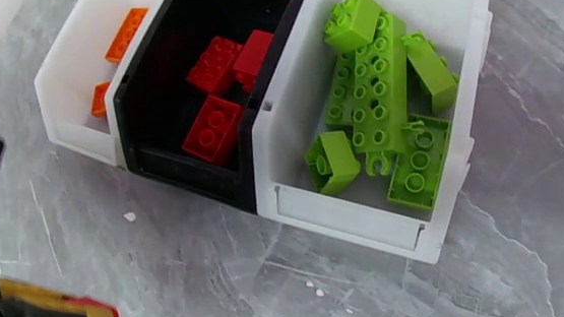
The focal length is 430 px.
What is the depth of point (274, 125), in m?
0.250
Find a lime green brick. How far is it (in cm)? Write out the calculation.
Pixel: (420, 167)
Opposite edges: (409, 207), (431, 118)
Size in pixels = √((431 - 409)² + (207 - 118)²) = 92 px
True size ≈ 6.4 cm
Depth = focal length · true size / size in pixels = 430 · 6.4 / 92 = 29.9 cm
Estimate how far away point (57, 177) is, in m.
0.364
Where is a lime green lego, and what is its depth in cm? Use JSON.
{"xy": [352, 23], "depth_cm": 27.2}
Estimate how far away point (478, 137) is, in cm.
30.0
